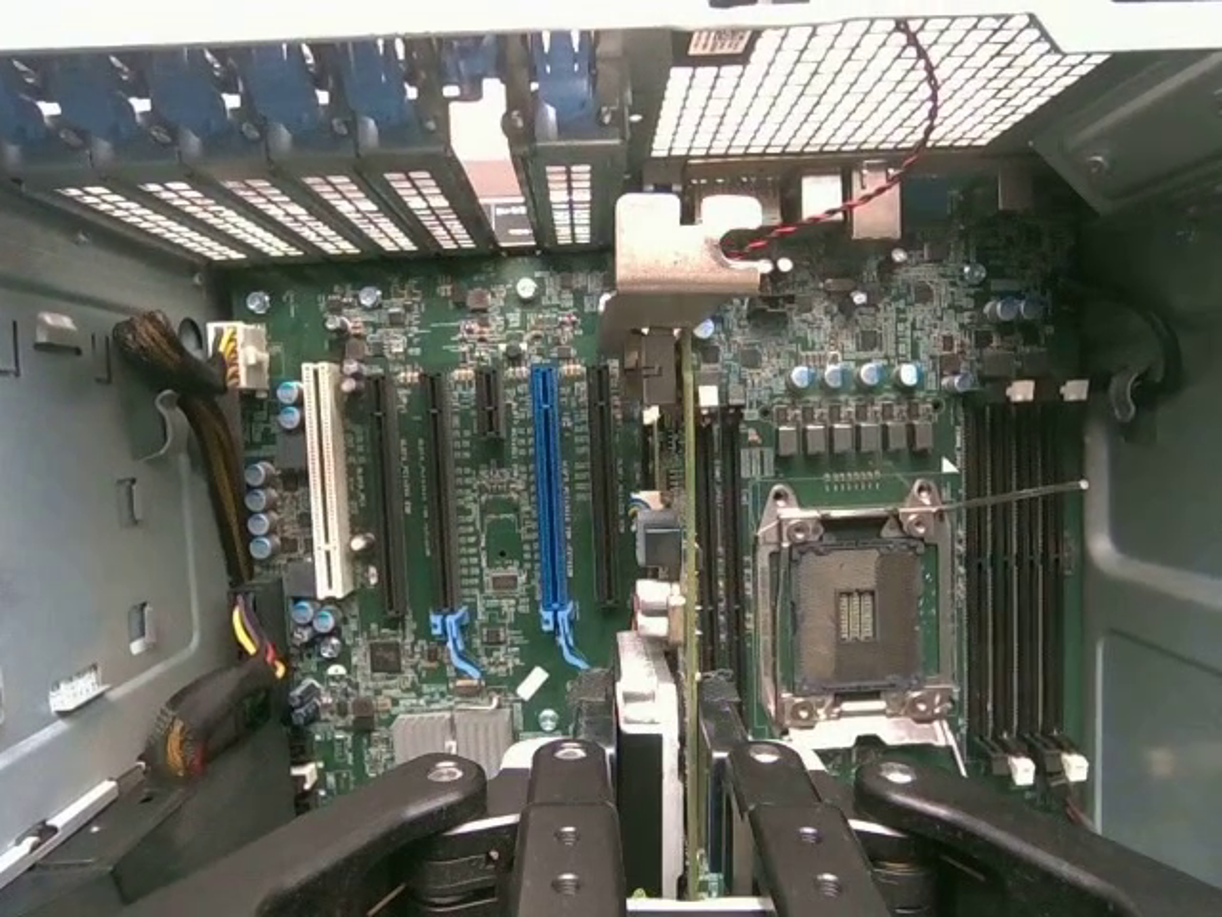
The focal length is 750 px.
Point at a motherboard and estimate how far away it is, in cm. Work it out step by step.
Location: (468, 495)
Edge pixels: (249, 524), (1059, 480)
Apparent size = √((1059 − 249)² + (524 − 480)²) = 811 px
True size ≈ 30.7 cm
Depth = focal length × true size / apparent size = 750 × 30.7 / 811 = 28.4 cm
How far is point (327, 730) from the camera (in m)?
0.287
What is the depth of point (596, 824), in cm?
8.7
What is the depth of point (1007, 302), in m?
0.280
